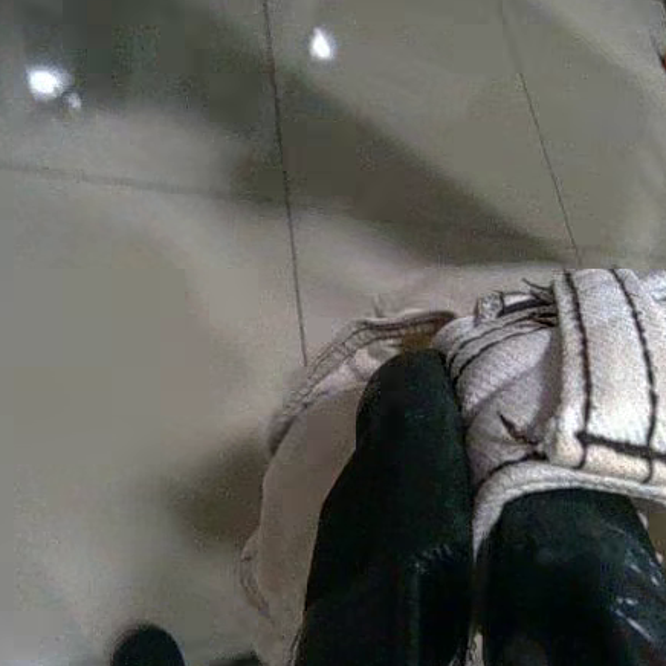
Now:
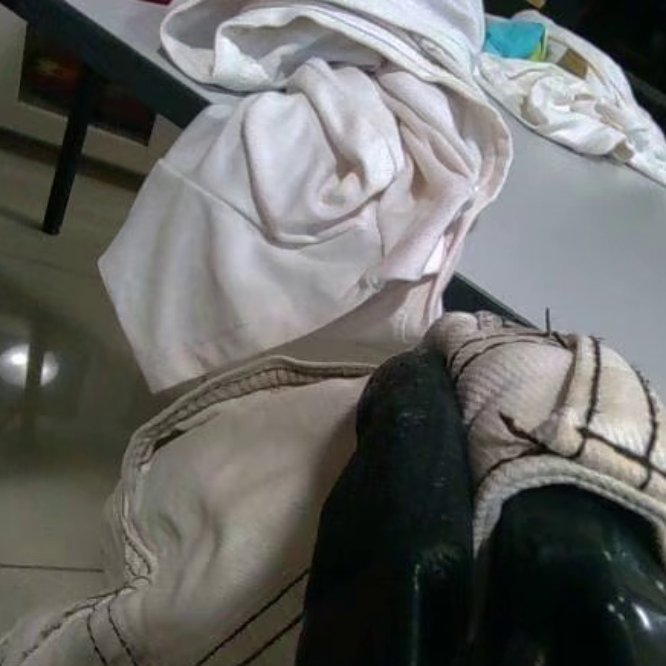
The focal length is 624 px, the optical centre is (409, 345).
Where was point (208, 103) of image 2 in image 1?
out of view
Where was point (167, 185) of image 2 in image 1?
out of view
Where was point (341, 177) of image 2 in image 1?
out of view
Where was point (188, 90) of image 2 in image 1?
out of view
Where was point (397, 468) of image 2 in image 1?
on the gripper
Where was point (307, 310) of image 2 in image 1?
out of view
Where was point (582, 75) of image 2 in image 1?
out of view
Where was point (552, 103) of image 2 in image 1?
out of view
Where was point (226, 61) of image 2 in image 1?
out of view
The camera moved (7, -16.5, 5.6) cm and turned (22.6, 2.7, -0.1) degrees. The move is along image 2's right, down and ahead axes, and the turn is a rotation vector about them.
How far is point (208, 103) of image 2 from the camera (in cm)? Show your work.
In image 1: out of view, so can't triangulate
Depth ≈ 23.3 cm
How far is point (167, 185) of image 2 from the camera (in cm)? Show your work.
In image 1: out of view, so can't triangulate
Depth ≈ 23.1 cm
